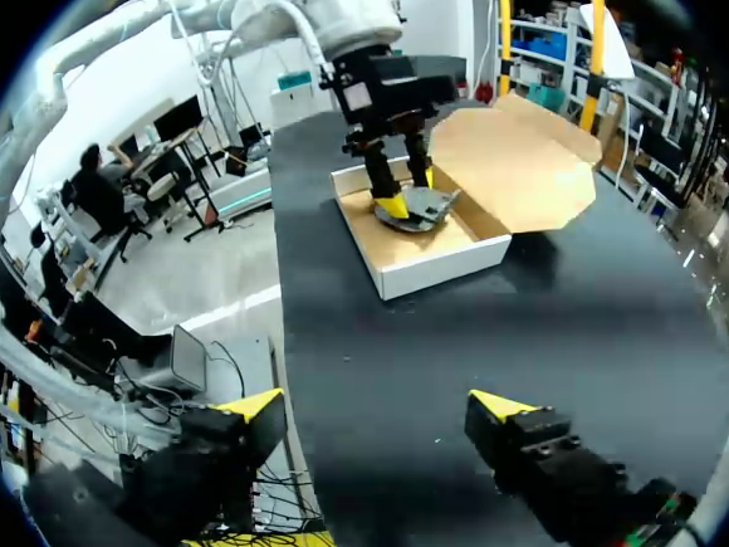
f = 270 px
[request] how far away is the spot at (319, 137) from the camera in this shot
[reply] 56.4 centimeters or so.
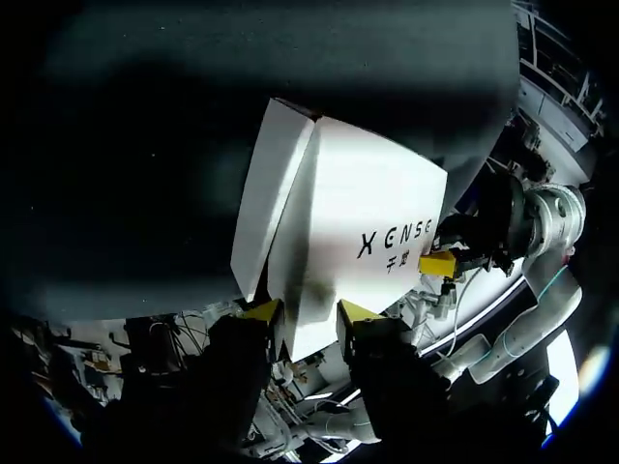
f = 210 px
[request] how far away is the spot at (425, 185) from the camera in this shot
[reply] 15.4 centimeters or so.
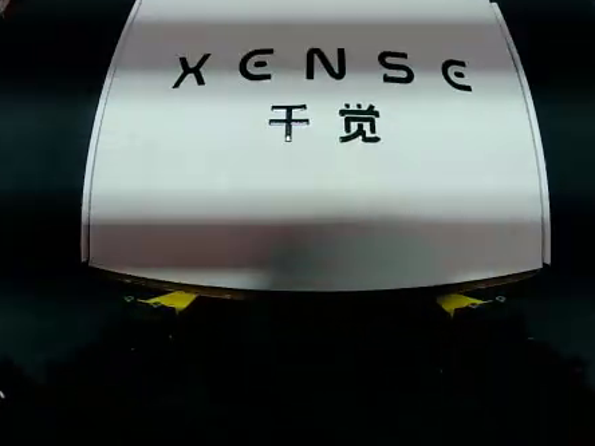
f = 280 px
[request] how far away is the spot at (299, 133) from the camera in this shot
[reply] 8.3 centimeters or so.
